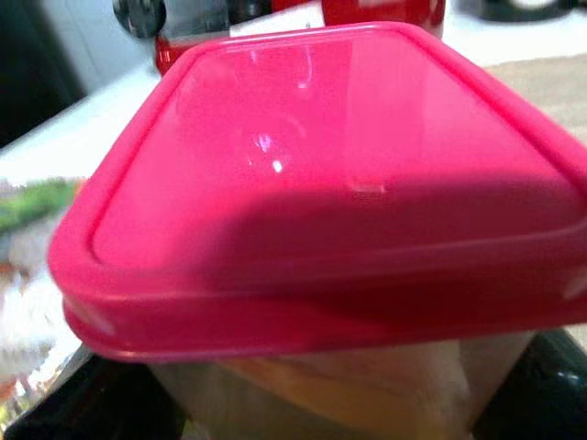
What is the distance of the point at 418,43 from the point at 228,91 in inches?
1.68

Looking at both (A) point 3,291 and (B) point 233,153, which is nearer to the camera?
(B) point 233,153

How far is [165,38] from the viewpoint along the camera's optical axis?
34.1cm

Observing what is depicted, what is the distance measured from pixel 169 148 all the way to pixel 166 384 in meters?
0.040

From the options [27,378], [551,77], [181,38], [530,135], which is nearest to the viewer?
[530,135]

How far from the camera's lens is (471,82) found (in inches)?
2.60

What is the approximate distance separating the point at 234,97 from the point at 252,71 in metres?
0.012

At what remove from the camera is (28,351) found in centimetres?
8.5

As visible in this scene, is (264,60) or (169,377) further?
(264,60)

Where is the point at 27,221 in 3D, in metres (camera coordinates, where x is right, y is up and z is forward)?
(-0.086, -0.002, 0.119)

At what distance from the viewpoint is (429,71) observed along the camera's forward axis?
0.072m

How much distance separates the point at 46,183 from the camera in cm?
13.9

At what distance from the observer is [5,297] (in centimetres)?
9.6

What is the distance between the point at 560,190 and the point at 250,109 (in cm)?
5.2

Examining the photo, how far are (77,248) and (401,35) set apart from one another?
8.0cm

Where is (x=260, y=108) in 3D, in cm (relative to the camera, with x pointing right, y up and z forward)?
(-0.6, 2.0, 7.0)

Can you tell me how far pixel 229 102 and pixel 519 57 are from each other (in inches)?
11.87

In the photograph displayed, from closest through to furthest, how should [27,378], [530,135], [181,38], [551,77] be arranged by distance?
[530,135] → [27,378] → [551,77] → [181,38]

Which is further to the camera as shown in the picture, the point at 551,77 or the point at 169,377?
the point at 551,77

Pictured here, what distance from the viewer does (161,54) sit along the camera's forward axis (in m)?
0.326

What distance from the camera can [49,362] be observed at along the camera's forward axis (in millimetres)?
82

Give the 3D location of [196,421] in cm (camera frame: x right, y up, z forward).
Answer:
(-1.8, -3.8, 6.7)

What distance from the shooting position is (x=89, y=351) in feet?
0.195
